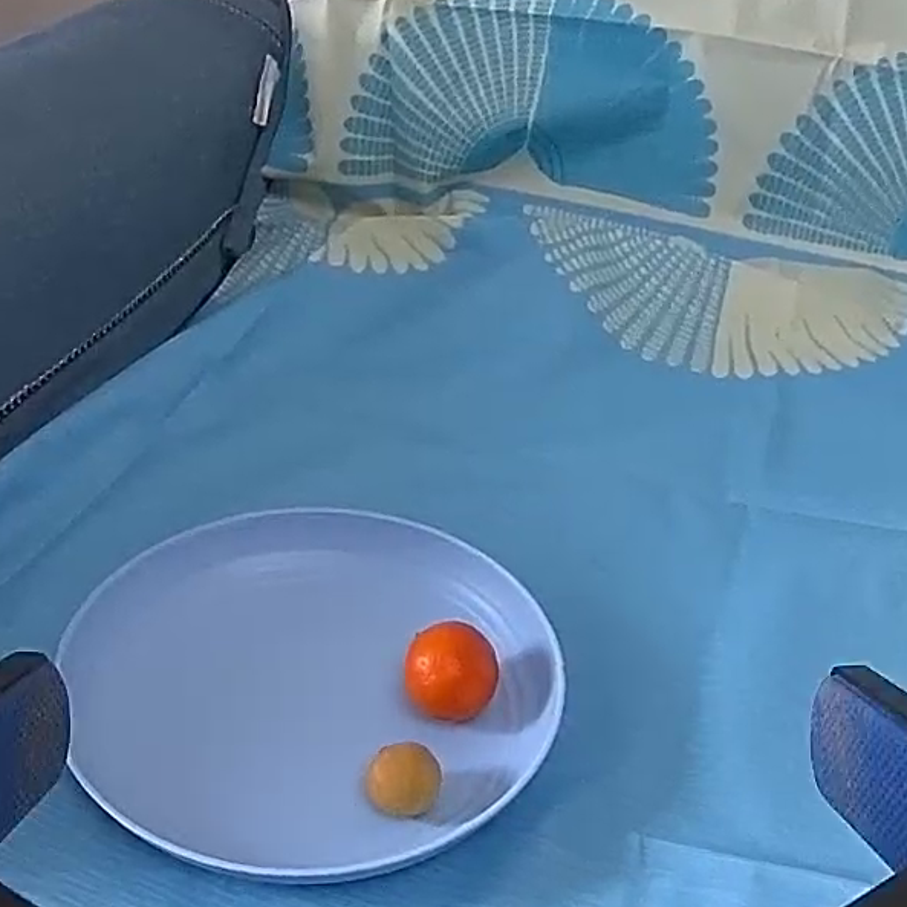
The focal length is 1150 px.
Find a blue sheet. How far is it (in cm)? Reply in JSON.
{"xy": [713, 537], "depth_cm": 52.5}
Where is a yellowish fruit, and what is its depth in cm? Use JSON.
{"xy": [398, 779], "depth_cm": 37.9}
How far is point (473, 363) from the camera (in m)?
0.640
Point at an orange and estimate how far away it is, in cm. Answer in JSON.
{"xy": [450, 669], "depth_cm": 41.7}
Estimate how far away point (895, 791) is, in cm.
10.8
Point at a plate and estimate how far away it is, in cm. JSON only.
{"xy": [237, 661], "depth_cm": 44.8}
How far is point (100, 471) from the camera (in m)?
0.561
